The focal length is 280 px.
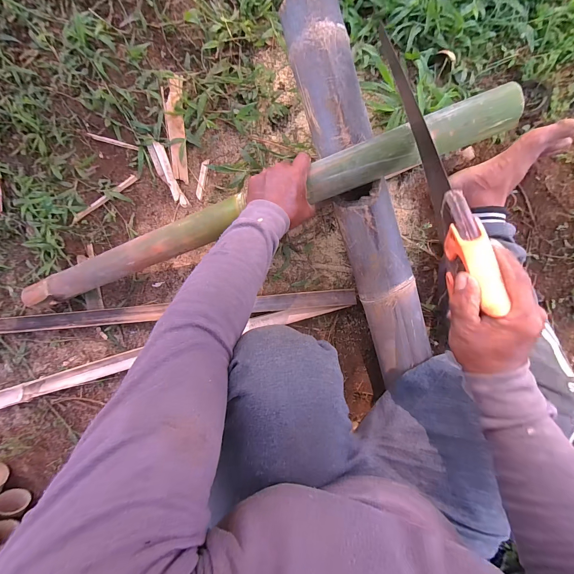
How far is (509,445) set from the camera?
0.918 feet

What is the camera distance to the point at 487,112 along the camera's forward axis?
38.7 cm

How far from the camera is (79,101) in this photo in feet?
2.01

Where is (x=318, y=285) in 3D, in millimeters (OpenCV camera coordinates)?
(68, -4, 623)

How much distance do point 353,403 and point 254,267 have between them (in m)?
0.45

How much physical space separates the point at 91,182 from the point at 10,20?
0.38 meters

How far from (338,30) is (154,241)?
0.45 metres

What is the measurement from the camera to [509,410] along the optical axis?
0.28m

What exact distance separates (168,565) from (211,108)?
705mm

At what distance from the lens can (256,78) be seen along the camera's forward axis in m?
0.60

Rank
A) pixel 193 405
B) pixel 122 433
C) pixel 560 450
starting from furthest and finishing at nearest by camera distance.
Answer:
pixel 560 450 > pixel 193 405 > pixel 122 433

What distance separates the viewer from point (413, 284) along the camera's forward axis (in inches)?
19.38

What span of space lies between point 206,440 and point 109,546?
7.6cm

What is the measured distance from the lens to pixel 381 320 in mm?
505

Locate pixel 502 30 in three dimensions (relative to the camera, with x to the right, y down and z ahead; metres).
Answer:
(0.415, -0.493, 0.547)

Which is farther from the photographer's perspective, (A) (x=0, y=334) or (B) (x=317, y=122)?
(A) (x=0, y=334)

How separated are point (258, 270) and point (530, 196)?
603mm

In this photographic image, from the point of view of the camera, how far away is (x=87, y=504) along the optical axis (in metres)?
0.16

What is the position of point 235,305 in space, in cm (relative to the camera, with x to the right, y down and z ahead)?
(-5.8, 2.0, 31.9)

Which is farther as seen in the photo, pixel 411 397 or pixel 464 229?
pixel 411 397

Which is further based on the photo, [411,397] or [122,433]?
[411,397]

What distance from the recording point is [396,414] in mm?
478

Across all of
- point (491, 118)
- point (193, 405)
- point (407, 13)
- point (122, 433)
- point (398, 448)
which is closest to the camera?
point (122, 433)
